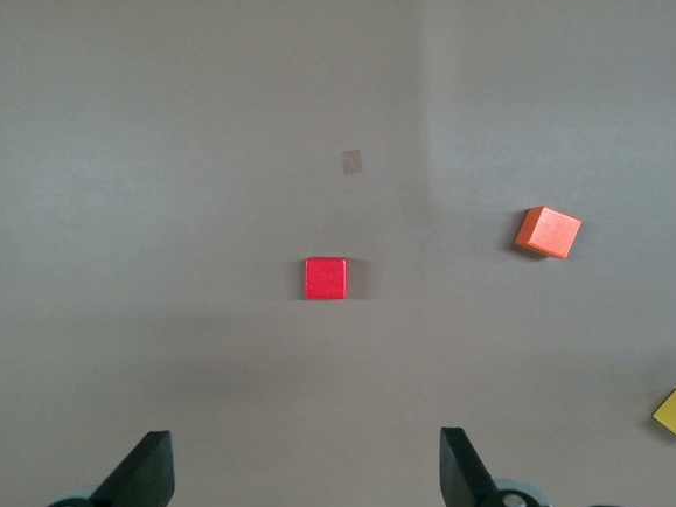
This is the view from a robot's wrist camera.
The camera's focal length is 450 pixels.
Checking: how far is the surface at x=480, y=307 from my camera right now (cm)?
58.8cm
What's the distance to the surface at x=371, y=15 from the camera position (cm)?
57.6cm
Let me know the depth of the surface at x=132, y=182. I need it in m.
0.602m
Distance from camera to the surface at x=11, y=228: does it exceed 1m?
no
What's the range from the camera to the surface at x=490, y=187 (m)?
0.579m
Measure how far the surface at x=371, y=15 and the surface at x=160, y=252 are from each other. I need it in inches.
16.2in
